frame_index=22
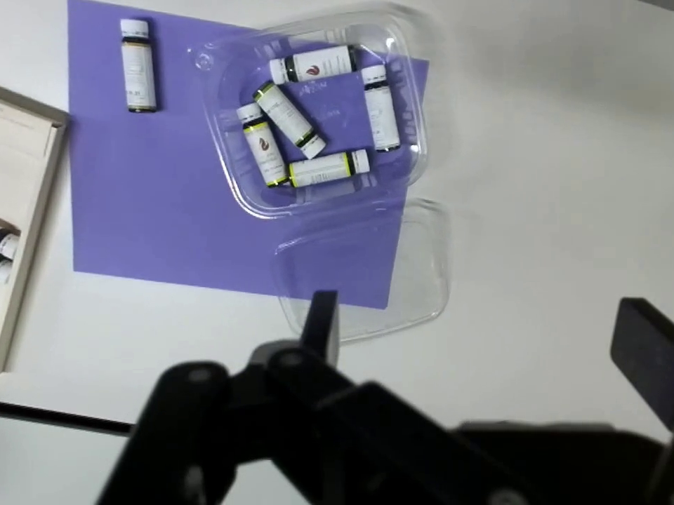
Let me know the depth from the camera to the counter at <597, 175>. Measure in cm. 52.5 cm
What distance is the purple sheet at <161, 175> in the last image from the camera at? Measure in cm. 52.1 cm
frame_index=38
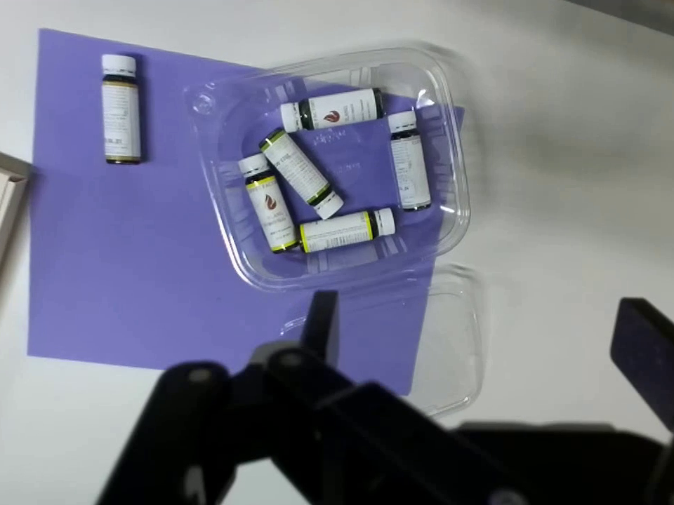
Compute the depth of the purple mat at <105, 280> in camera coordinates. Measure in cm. 43.7 cm
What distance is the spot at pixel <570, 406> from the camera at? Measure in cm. 48.4 cm
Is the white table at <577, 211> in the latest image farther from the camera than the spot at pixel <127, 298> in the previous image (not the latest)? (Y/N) N
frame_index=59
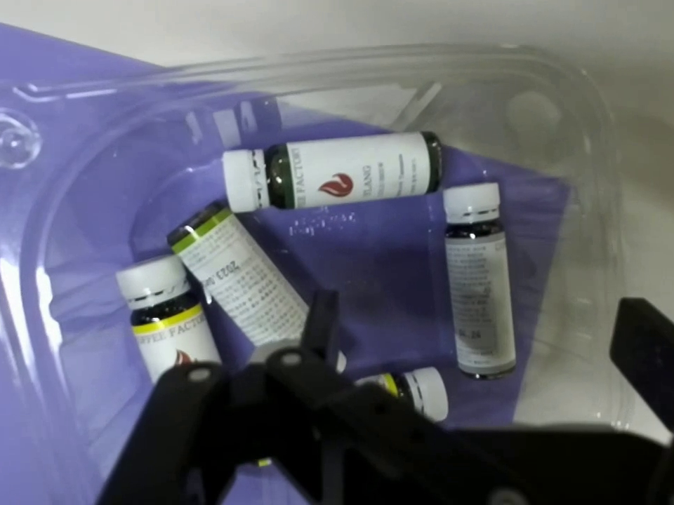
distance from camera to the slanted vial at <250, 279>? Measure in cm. 18.9 cm
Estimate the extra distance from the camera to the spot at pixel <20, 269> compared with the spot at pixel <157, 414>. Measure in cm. 9.6 cm
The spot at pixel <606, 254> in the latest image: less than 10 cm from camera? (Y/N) N
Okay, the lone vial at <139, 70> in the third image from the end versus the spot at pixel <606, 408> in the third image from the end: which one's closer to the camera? the lone vial at <139, 70> in the third image from the end
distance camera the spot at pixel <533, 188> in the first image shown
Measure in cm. 52.8 cm
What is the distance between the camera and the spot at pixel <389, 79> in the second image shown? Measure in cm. 41.5 cm
